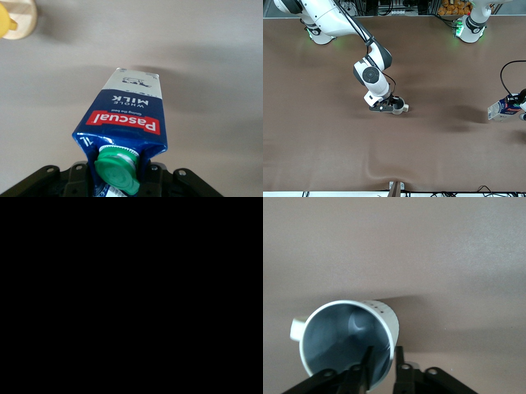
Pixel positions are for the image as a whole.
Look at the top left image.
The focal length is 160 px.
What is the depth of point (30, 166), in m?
0.51
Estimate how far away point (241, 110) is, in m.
0.40
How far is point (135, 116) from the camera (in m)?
0.13
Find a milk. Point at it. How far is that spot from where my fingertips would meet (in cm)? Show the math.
Where the fingertips would meet: pixel (122, 160), depth ≈ 16.4 cm
Milk: pixel (132, 110), depth ≈ 13.2 cm
Ahead = object depth - fingertip depth = 13.2 - 16.4 = -3.2 cm
Right of the fingertips ≈ 1.0 cm
Down from the fingertips ≈ -5.3 cm
Total distance = √(ahead² + right² + down²) = √((-3.2)² + 1.0² + (-5.3)²) = 6.3 cm
